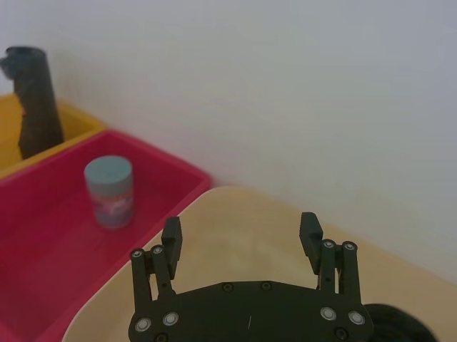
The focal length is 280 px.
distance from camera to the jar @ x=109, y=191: 29.9 cm.
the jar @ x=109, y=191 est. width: 4.5 cm.
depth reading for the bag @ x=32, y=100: 34.3 cm.
